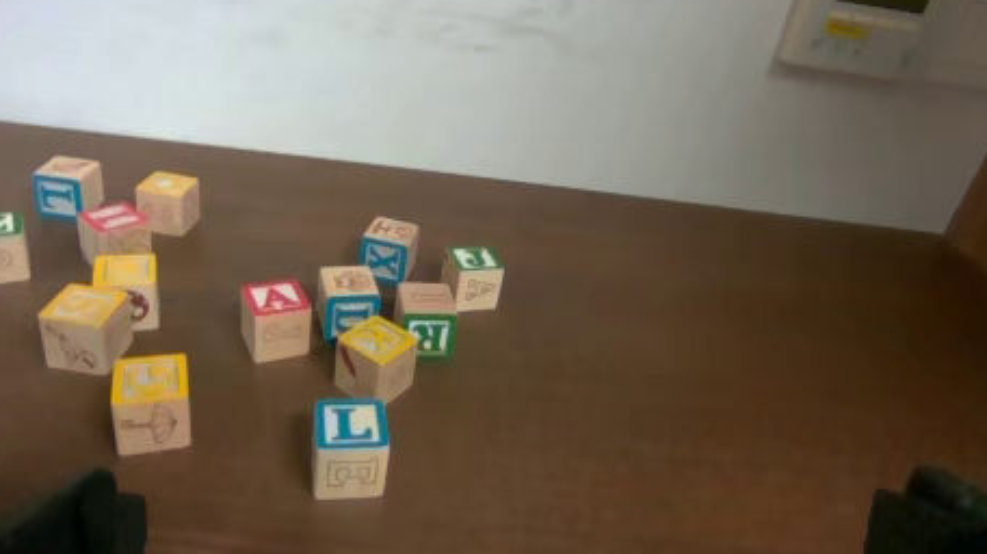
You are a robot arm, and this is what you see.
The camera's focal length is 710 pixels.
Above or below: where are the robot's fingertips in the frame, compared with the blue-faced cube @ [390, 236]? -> below
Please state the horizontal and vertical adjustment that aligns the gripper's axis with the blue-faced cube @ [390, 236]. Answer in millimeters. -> left by 52; down by 107
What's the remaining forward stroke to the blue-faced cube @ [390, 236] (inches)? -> 13.5
